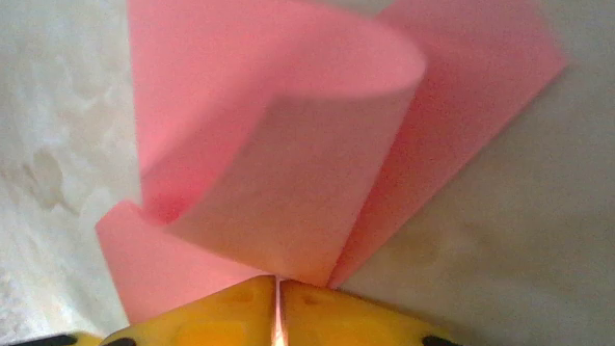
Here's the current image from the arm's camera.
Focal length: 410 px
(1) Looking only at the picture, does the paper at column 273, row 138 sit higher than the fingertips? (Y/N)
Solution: Y
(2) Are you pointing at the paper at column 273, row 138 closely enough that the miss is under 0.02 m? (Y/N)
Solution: N
